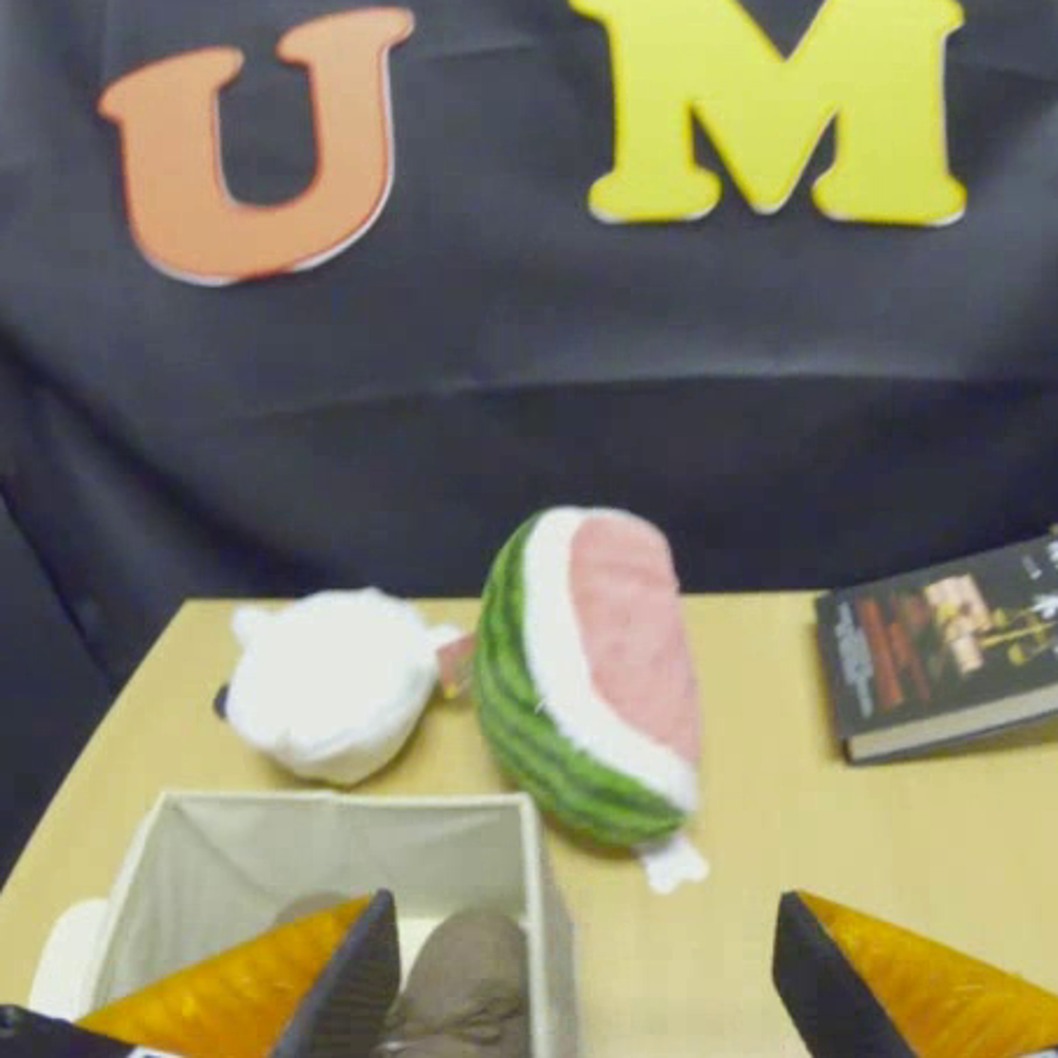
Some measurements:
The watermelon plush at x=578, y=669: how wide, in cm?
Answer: 14 cm
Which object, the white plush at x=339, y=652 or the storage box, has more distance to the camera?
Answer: the white plush
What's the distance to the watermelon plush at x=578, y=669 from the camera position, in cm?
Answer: 44 cm, roughly.
